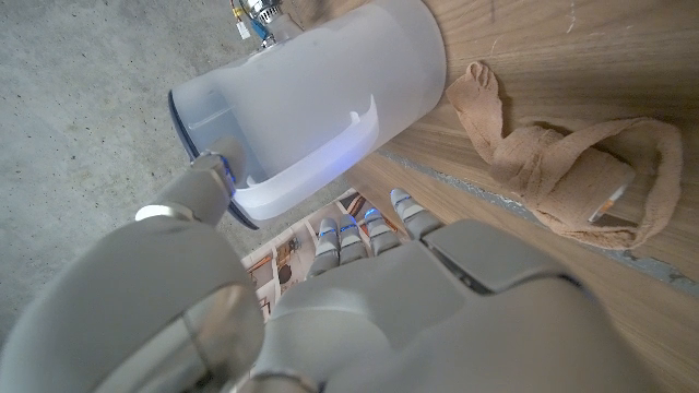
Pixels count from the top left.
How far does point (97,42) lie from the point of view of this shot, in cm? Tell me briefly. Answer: Point (97,42) appears at a camera distance of 66.6cm.
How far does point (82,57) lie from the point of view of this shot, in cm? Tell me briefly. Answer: Point (82,57) appears at a camera distance of 66.6cm.
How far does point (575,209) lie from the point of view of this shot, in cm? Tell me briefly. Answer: Point (575,209) appears at a camera distance of 16.9cm.
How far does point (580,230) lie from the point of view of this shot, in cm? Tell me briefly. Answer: Point (580,230) appears at a camera distance of 19.5cm.
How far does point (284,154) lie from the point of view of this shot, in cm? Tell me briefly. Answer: Point (284,154) appears at a camera distance of 20.7cm.
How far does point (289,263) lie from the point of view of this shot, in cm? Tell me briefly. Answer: Point (289,263) appears at a camera distance of 84.5cm.
